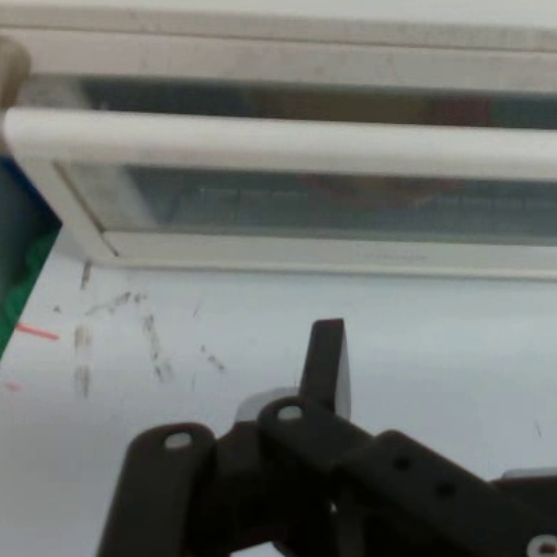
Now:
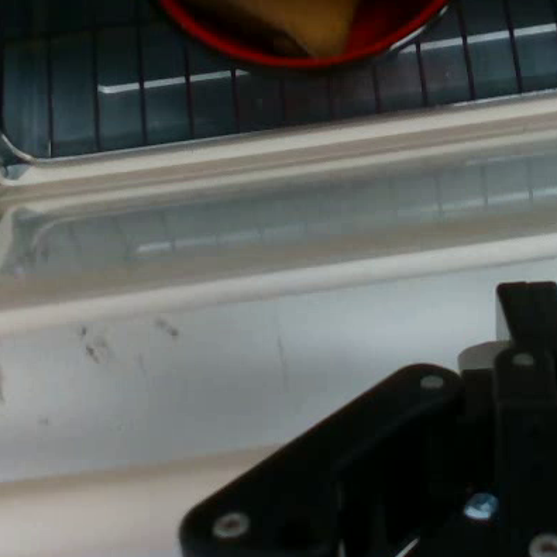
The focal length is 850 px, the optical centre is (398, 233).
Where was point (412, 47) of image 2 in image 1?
[430, 204]
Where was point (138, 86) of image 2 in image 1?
[236, 196]
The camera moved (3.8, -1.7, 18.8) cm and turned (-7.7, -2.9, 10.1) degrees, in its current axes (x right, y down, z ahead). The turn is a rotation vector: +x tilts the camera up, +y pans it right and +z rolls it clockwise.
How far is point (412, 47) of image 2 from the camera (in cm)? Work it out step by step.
Same point in image 1: (430, 204)
Lens distortion: small
Without the rotation = (430, 204) rotated by (7.7, 2.9, -10.1) degrees = (458, 80)
Disparity in x = 458 − 412 = 46 px
Pixels from centre = 458 − 398 = 60 px
Depth = (focal length × move right − pixels from centre × move ahead) / disparity = (850 × 3.8 − 60 × 18.8) / 46 = (3230 − 1128) / 46 = 2102 / 46 = 45.7 cm
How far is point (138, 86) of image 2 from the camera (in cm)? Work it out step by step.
Same point in image 1: (236, 196)
Lens distortion: small
Without the rotation = (236, 196) rotated by (7.7, 2.9, -10.1) degrees = (264, 107)
Disparity in x = 264 − 138 = 126 px
Pixels from centre = 264 − 398 = -134 px
Depth = (focal length × move right − pixels from centre × move ahead) / disparity = (850 × 3.8 − (-134) × 18.8) / 126 = (3230 − (-2519.2)) / 126 = 5749.2 / 126 = 45.6 cm
